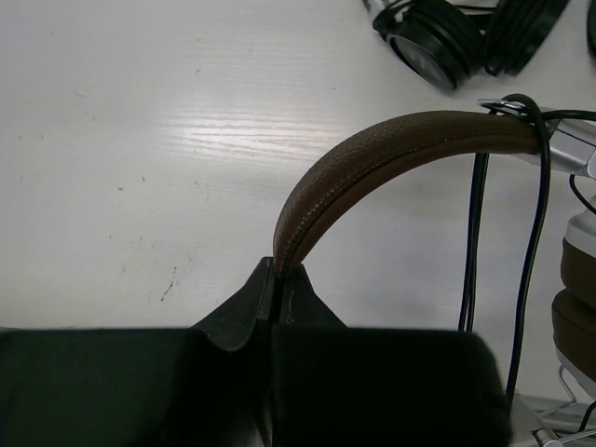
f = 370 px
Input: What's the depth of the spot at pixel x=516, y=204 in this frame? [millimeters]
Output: 307mm
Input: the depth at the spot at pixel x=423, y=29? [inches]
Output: 9.4in
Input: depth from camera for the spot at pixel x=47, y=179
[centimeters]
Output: 35.2cm
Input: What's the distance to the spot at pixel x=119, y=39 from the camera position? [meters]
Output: 0.320m
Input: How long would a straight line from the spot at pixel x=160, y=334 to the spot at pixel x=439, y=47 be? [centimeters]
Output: 26.3cm
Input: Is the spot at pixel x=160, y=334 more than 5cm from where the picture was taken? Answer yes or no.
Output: no
